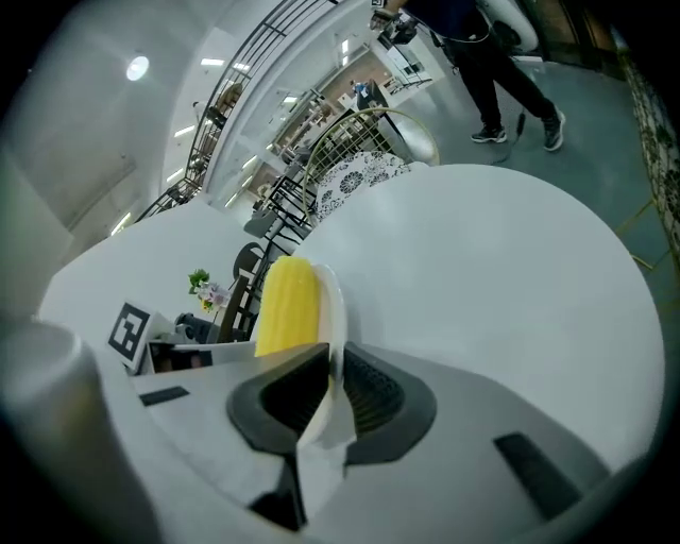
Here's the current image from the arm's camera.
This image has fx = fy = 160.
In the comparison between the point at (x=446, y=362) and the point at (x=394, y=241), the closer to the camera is the point at (x=446, y=362).
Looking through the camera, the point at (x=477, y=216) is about 100 millimetres away.
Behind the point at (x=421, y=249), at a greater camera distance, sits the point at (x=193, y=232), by 2275 millimetres.
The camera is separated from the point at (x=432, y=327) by 98 millimetres.
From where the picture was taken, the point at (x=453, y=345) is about 83 millimetres away.
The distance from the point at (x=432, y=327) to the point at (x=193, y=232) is 3716 millimetres.
